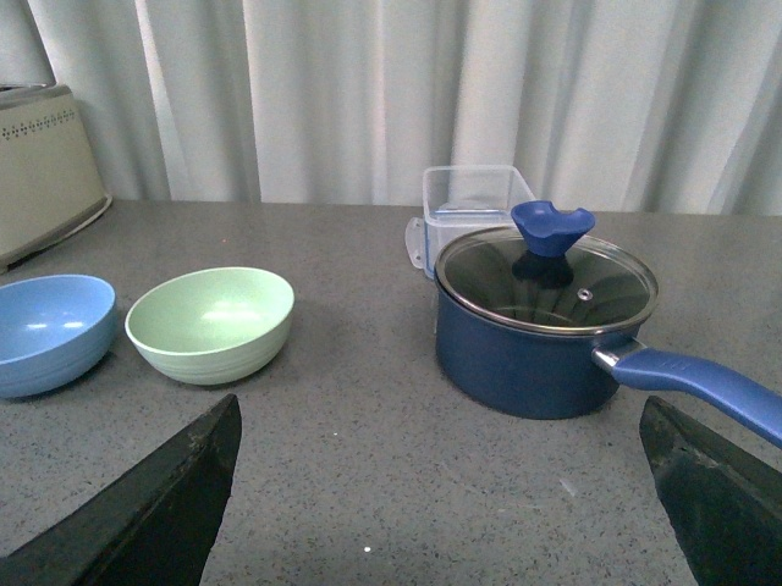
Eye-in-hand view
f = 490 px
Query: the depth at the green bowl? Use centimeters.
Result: 45.9
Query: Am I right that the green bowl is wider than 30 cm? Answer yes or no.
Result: no
